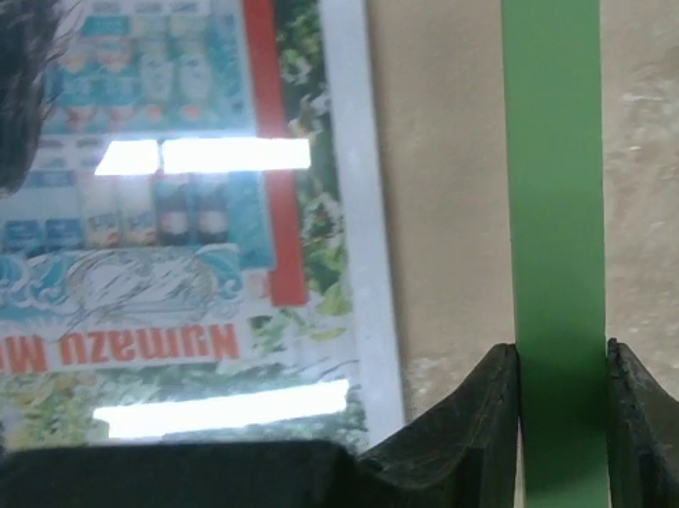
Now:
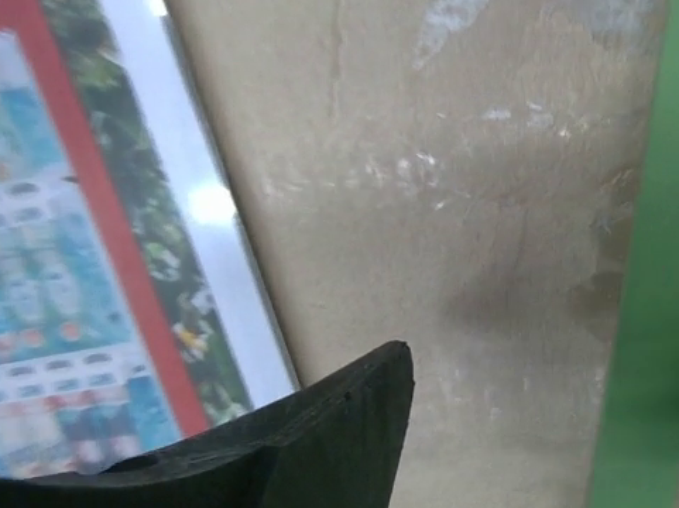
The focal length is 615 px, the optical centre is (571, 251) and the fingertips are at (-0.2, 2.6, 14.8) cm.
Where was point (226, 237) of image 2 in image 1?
[354, 58]
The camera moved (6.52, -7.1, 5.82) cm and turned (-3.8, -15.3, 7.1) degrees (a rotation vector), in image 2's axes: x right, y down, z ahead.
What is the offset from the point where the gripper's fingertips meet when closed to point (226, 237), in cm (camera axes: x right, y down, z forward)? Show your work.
Match in image 1: (354, 58)
Lens distortion: small
Without the rotation = (354, 58) rotated by (3.8, 15.3, -7.1) degrees = (500, 43)
Disparity in x = 500 - 226 = 274 px
Pixels from centre = 500 - 571 = -71 px
Depth = (focal length * move right - pixels from centre * move ahead) / disparity = (615 * 6.52 - (-71) * 5.82) / 274 = (4009.8 - (-413.22)) / 274 = 4423.02 / 274 = 16.1 cm
Right of the camera = (x - centre x) * depth / focal length = (226 - 571) * 16.1 / 615 = -9.0 cm
Down from the camera = (y - centre y) * depth / focal length = (237 - 251) * 16.1 / 615 = -0.4 cm
From the fingertips = (right, down, depth) - fingertips = (-9.0, -0.4, 16.1) - (-0.2, 2.6, 14.8) = (-8.8, -3.0, 1.3) cm
Between the fingers? no
